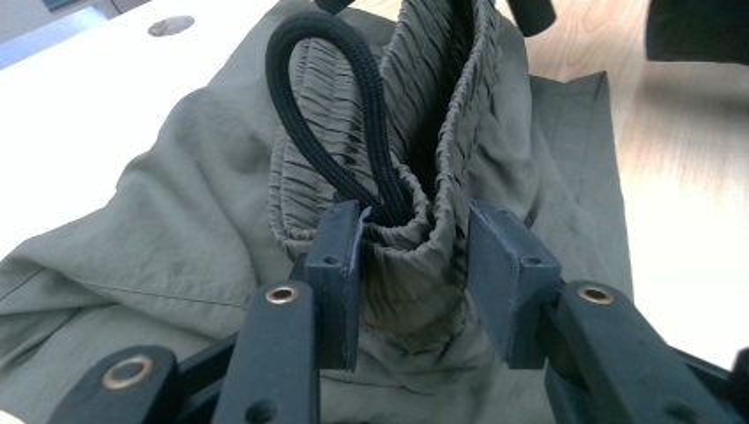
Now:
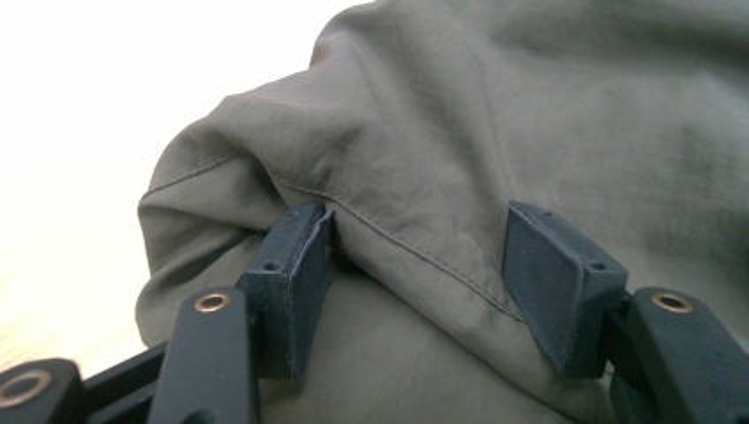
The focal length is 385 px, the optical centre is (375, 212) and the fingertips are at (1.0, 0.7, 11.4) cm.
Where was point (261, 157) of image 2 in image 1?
[63, 270]
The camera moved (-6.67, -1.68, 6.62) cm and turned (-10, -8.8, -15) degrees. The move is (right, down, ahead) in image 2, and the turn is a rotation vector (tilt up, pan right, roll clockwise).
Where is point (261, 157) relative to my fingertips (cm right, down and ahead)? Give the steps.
In image 1: (63, 270)
Lens distortion: small
Corrected for the turn = (63, 270) rotated by (10, 8.8, 15) degrees = (153, 133)
Disparity in x = 153 - 261 = -108 px
Pixels from centre = 153 - 375 = -222 px
Depth = (focal length × move right - pixels from centre × move ahead) / disparity = (385 × (-6.67) - (-222) × 6.62) / (-108) = (-2567.95 - (-1469.64)) / (-108) = -1098.31 / (-108) = 10.2 cm
Right of the camera = (x - centre x) × depth / focal length = (261 - 375) × 10.2 / 385 = -3.0 cm
Down from the camera = (y - centre y) × depth / focal length = (157 - 212) × 10.2 / 385 = -1.5 cm
Offset = (right, down, depth) - fingertips = (-3.0, -1.5, 10.2) - (1.0, 0.7, 11.4) = (-4.0, -2.2, -1.2) cm
Between the fingers? no
